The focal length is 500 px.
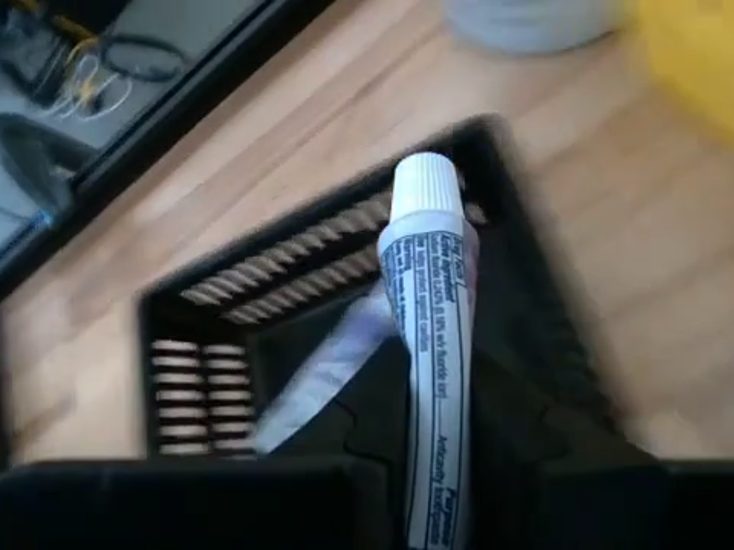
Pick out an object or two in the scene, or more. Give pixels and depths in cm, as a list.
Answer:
- little white tube (427, 330): 8.2 cm

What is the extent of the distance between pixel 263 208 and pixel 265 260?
74mm

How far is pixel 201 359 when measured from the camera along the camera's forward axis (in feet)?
0.679

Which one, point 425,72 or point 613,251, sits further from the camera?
point 425,72

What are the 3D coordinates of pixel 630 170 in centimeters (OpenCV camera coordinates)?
(9.6, -3.8, 17.6)

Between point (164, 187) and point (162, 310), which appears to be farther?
point (164, 187)

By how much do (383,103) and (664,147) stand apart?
0.123m

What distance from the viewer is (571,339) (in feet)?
0.444

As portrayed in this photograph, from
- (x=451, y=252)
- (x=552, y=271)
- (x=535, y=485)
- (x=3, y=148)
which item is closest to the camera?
(x=535, y=485)

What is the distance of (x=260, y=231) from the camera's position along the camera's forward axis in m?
0.179

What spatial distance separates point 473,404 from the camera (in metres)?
0.079

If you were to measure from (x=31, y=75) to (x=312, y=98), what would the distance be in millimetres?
2498

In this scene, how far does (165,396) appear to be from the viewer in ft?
0.623

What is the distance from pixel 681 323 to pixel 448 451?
0.401 ft

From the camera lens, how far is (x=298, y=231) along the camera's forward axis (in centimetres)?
17.6

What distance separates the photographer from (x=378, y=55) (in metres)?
0.244

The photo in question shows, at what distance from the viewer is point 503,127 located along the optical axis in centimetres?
20.4

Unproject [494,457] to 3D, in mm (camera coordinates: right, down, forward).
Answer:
(18, 26, 70)
